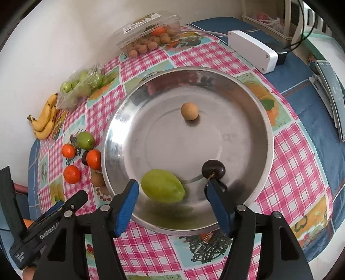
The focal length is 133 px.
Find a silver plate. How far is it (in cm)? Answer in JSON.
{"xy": [248, 90], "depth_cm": 14.2}
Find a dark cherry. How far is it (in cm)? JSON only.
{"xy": [213, 169], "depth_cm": 14.1}
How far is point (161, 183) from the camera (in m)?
0.140
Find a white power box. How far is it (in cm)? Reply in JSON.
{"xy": [252, 51], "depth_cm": 16.2}
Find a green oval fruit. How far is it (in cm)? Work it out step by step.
Pixel: (162, 186)
Edge pixels: (147, 171), (178, 202)
Apparent size = √((178 − 147)² + (202 − 171)²) = 44 px
Real size ≈ 5.0 cm
Depth = focal length × real size ÷ apparent size = 133 × 5.0 ÷ 44 = 15.1 cm
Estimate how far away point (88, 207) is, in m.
0.206
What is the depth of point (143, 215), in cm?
14.4
